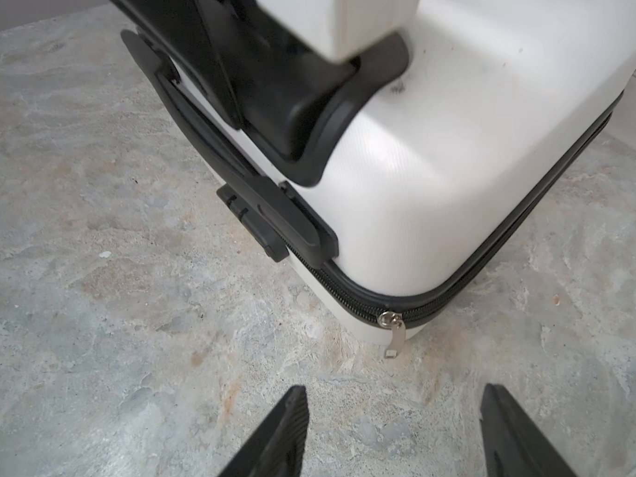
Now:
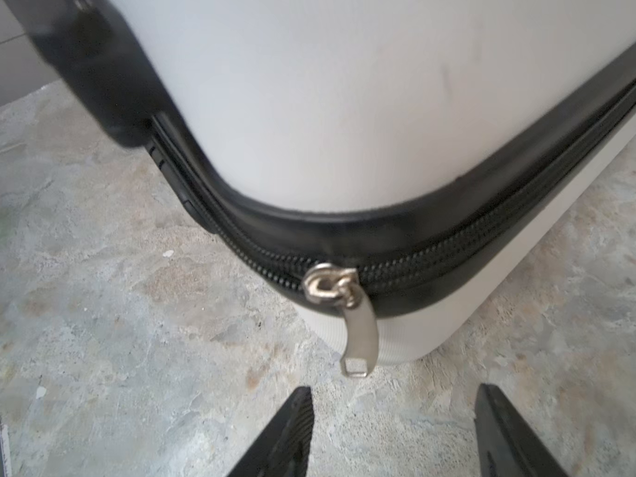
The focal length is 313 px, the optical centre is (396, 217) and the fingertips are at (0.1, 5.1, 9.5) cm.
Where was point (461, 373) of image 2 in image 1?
[361, 346]
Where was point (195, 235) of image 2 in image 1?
[133, 237]
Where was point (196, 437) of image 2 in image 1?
[148, 406]
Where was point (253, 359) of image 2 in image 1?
[197, 344]
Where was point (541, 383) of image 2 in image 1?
[413, 350]
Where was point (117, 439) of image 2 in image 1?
[70, 415]
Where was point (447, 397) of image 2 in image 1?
[350, 363]
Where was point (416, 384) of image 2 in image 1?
[329, 355]
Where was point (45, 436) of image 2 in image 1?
out of view
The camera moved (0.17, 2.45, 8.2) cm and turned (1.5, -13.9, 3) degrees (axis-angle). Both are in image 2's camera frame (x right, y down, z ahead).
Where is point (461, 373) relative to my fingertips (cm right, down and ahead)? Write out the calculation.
Match in image 1: (361, 346)
Lens distortion: small
With the camera's turn undone = (361, 346) rotated by (-1.5, 13.9, -3) degrees = (444, 356)
Shift in x = 444 - 461 = -17 px
Pixels from centre = 444 - 396 = 48 px
Depth = (focal length * move right - pixels from centre * move ahead) / shift = (313 * 0.17 - 48 * 8.2) / (-17) = (53.21 - 393.6) / (-17) = -340.39 / (-17) = 20.0 cm
Right of the camera ≈ 4.2 cm
Down from the camera ≈ 9.3 cm
Offset = (right, down, depth) - fingertips = (4.2, 9.3, 20.0) - (0.1, 5.1, 9.5) = (4.1, 4.2, 10.5) cm
If I closed now, would that point be between the fingertips? no
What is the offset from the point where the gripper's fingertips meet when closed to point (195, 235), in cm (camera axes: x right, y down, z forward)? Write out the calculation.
Match in image 1: (133, 237)
Lens distortion: small
With the camera's turn undone = (133, 237) rotated by (-1.5, 13.9, -3) degrees = (243, 252)
Shift in x = 243 - 195 = 48 px
Pixels from centre = 243 - 396 = -153 px
Depth = (focal length * move right - pixels from centre * move ahead) / shift = (313 * 0.17 - (-153) * 8.2) / 48 = (53.21 - (-1254.6)) / 48 = 1307.81 / 48 = 27.2 cm
Right of the camera ≈ -17.5 cm
Down from the camera ≈ 1.4 cm
Offset = (right, down, depth) - fingertips = (-17.5, 1.4, 27.2) - (0.1, 5.1, 9.5) = (-17.6, -3.7, 17.7) cm
If I closed now, would that point be between the fingertips? no
